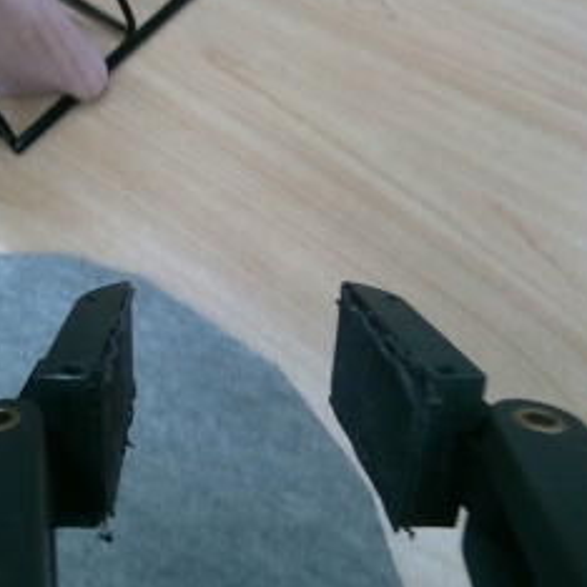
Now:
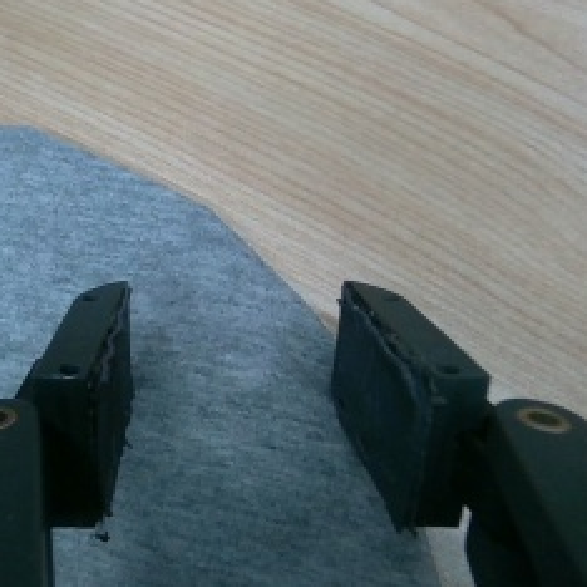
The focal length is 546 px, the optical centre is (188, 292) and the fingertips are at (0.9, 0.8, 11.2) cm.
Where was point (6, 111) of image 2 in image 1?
[120, 255]
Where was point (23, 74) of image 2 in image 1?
[136, 223]
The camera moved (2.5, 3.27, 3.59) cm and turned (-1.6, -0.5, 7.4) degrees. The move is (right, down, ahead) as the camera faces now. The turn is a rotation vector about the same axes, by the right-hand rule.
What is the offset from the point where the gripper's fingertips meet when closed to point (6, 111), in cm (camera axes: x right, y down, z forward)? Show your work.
In image 1: (120, 255)
Lens distortion: small
With the camera's turn undone = (120, 255) rotated by (1.6, 0.5, -7.4) degrees = (120, 249)
Parallax in y = 249 − 111 = 138 px
Pixels from centre = 249 − 292 = -43 px
Depth = (focal length × move down − pixels from centre × move ahead) / parallax = (546 × 3.27 − (-43) × 3.59) / 138 = (1785.42 − (-154.37)) / 138 = 1939.79 / 138 = 14.1 cm
Right of the camera = (x − centre x) × depth / focal length = (6 − 188) × 14.1 / 546 = -4.7 cm
Down from the camera = (y − centre y) × depth / focal length = (111 − 292) × 14.1 / 546 = -4.7 cm
From the fingertips = (right, down, depth) − fingertips = (-4.7, -4.7, 14.1) − (0.9, 0.8, 11.2) = (-5.6, -5.5, 2.9) cm
Is that point where the fingertips would close? no
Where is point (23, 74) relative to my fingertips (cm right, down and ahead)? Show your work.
In image 1: (136, 223)
Lens distortion: small
With the camera's turn undone = (136, 223) rotated by (1.6, 0.5, -7.4) degrees = (131, 215)
Parallax in y = 215 − 74 = 141 px
Pixels from centre = 215 − 292 = -77 px
Depth = (focal length × move down − pixels from centre × move ahead) / parallax = (546 × 3.27 − (-77) × 3.59) / 141 = (1785.42 − (-276.43)) / 141 = 2061.85 / 141 = 14.6 cm
Right of the camera = (x − centre x) × depth / focal length = (23 − 188) × 14.6 / 546 = -4.4 cm
Down from the camera = (y − centre y) × depth / focal length = (74 − 292) × 14.6 / 546 = -5.8 cm
From the fingertips = (right, down, depth) − fingertips = (-4.4, -5.8, 14.6) − (0.9, 0.8, 11.2) = (-5.3, -6.6, 3.4) cm
Is that point where the fingertips would close? no
